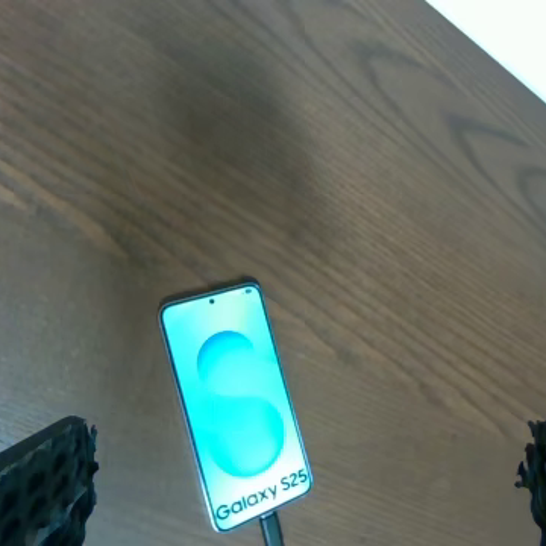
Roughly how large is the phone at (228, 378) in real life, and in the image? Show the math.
True span: about 14.8 cm
Endpoints: (205, 291), (265, 513)
Span in pixels = sqrt((265 - 205)^2 + (513 - 291)^2) = 230 px
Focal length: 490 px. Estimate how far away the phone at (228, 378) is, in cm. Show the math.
Distance from the camera = focal length * true span / span in pixels = 490 * 14.8 / 230 = 31.5 cm
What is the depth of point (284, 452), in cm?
32.5
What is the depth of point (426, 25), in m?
0.466
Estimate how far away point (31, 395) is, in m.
0.272
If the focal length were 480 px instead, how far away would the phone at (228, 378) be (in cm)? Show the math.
Distance from the camera = focal length * true span / span in pixels = 480 * 14.8 / 230 = 30.9 cm
